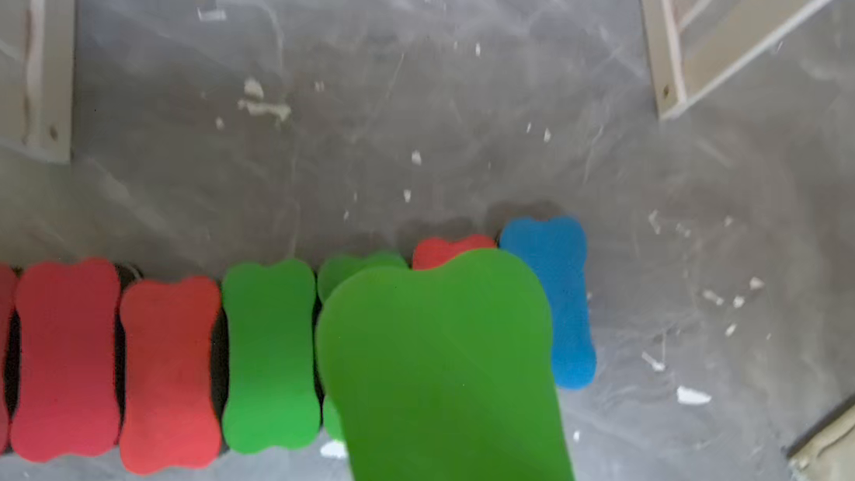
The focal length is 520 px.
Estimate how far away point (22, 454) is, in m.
0.196
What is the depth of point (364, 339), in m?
0.082
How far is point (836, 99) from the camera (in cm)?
27.5
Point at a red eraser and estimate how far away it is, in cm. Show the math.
Position in the image: (169, 432)
Edge pixels: (125, 376), (210, 375)
Span in the image = √((210 - 125)² + (376 - 375)²) = 85 px
Actual span ≈ 3.2 cm
Distance = focal length × actual span / span in the image = 520 × 3.2 / 85 = 19.6 cm
